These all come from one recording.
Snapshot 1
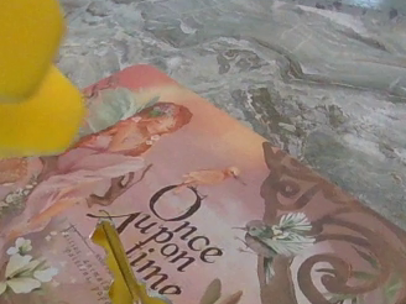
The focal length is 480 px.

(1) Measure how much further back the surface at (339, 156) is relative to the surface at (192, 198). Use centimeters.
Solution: About 14.0 centimeters
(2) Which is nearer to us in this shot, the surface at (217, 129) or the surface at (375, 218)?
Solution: The surface at (375, 218)
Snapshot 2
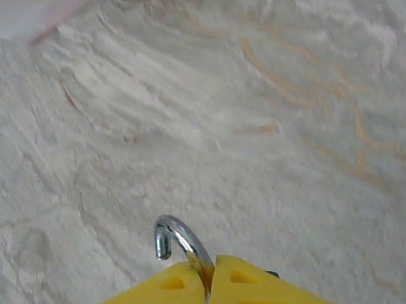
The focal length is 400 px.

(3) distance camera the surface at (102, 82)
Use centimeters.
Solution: About 25.9 centimeters
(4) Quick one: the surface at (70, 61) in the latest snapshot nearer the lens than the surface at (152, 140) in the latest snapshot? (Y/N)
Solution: N
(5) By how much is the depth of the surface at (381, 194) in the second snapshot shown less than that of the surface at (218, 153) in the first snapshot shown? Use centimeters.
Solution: 10.8 centimeters
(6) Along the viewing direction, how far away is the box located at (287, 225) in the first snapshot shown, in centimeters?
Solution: About 24.1 centimeters
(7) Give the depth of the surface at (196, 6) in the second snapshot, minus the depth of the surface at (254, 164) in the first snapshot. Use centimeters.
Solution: -4.8 centimeters
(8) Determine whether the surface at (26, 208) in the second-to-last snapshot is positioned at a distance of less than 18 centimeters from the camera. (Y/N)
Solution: N
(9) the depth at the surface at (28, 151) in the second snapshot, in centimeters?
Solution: About 29.1 centimeters
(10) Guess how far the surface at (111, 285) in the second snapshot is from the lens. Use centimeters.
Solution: About 24.8 centimeters
